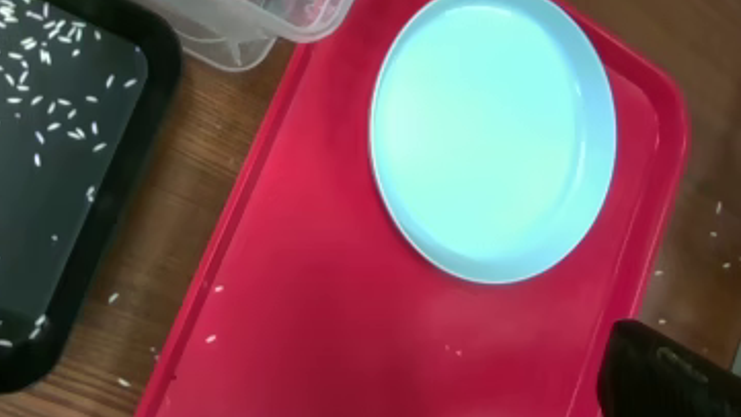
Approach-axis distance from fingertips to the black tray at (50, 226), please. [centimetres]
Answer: Looks like 20.6 centimetres.
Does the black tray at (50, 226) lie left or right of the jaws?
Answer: Left.
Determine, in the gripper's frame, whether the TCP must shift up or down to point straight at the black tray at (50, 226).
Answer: The gripper should go down.
